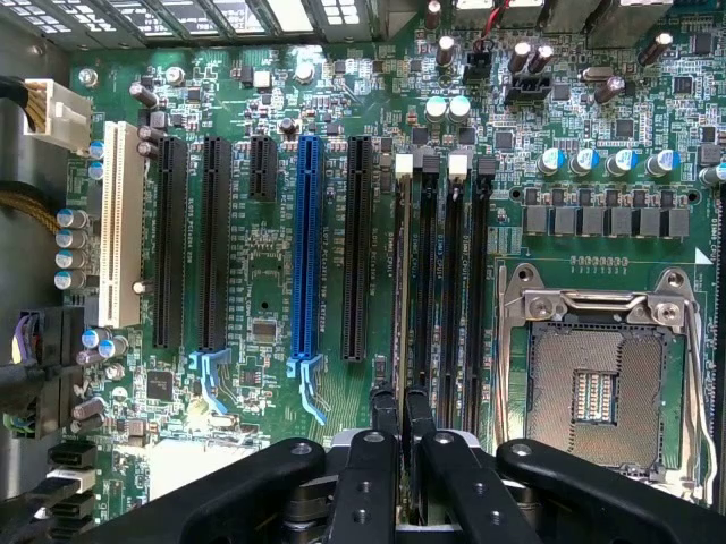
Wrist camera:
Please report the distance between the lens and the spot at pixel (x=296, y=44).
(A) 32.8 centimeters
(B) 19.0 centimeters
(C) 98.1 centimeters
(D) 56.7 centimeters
(B) 19.0 centimeters

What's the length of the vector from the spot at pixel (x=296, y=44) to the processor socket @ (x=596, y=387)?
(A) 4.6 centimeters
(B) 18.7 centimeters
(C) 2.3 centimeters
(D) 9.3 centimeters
(B) 18.7 centimeters

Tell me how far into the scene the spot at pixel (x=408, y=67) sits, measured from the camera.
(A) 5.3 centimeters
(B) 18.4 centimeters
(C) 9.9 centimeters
(B) 18.4 centimeters

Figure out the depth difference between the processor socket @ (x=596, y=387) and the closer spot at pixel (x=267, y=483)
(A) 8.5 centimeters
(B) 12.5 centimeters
(A) 8.5 centimeters

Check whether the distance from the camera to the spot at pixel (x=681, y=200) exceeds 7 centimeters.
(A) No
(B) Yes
(B) Yes

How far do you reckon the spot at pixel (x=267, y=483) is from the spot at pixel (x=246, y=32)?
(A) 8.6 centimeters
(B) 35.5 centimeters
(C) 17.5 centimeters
(C) 17.5 centimeters

